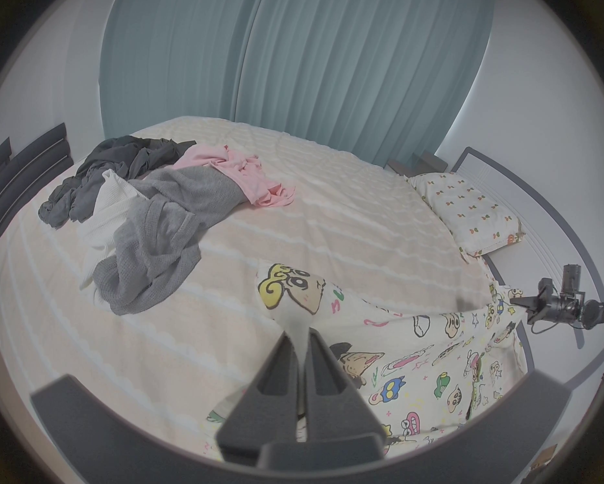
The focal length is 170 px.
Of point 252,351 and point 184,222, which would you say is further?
point 184,222

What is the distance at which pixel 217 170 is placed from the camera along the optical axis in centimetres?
29.1

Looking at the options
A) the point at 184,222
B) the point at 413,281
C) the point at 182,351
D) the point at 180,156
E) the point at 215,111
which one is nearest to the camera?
the point at 182,351

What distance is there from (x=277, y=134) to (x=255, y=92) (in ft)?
1.608

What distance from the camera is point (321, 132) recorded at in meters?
1.153

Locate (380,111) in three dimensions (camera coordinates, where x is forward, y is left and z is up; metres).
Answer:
(1.002, -0.595, 0.981)

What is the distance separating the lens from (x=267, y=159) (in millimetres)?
553

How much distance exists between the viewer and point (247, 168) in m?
0.407

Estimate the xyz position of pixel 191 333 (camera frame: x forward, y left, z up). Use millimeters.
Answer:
(164, 133, -110)

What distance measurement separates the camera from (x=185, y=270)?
0.688 feet

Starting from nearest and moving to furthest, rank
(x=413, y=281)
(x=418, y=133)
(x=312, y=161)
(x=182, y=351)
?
(x=182, y=351)
(x=413, y=281)
(x=312, y=161)
(x=418, y=133)

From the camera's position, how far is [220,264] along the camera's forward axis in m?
0.240

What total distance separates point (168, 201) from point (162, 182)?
0.118ft

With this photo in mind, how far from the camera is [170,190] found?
0.231 metres

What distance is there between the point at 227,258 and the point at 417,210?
30.00 inches

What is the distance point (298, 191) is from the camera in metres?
0.440

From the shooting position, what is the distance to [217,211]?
286 mm

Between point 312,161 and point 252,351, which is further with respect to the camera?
point 312,161

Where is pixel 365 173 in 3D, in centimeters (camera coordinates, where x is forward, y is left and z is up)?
(76.9, -31.4, 33.6)

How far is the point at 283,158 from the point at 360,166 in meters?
0.466

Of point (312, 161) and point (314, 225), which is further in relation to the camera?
point (312, 161)

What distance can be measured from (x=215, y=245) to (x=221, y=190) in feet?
0.326

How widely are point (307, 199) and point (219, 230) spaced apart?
0.766 feet
